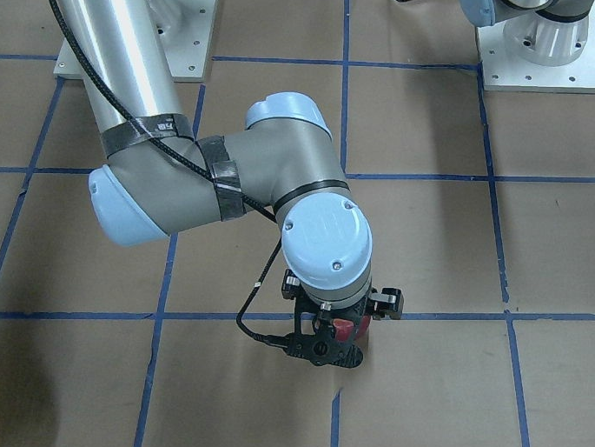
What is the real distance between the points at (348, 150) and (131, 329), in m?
0.424
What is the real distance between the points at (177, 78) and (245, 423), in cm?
60.5
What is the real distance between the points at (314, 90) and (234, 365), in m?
0.490
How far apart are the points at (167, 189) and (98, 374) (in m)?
0.397
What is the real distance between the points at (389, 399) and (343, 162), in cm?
38.9
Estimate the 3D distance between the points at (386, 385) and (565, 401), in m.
0.240
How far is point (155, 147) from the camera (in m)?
0.529
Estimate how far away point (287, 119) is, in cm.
56.6
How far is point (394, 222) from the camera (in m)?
0.937
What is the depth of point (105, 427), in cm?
76.6
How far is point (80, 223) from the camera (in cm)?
90.7
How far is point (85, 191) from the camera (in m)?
0.938
